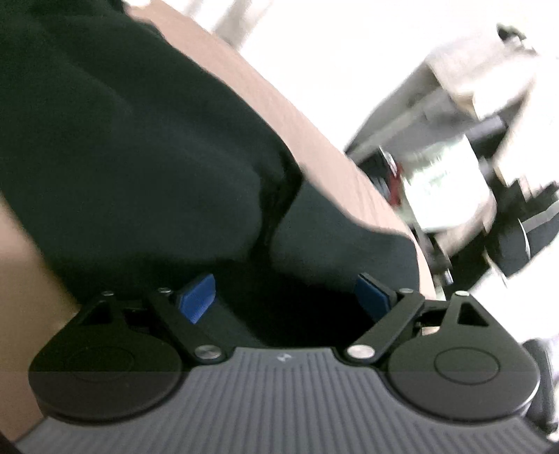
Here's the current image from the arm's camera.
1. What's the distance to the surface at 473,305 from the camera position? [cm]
The surface at 473,305 sits about 7.7 centimetres away.
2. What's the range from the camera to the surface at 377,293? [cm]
Its depth is about 11.7 centimetres.
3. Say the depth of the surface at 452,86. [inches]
About 33.7 inches.
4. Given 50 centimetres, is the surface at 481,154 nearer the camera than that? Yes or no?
No
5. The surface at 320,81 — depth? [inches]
Around 26.5 inches.
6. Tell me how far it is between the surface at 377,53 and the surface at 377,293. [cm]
Roughly 80.9 centimetres in a straight line.
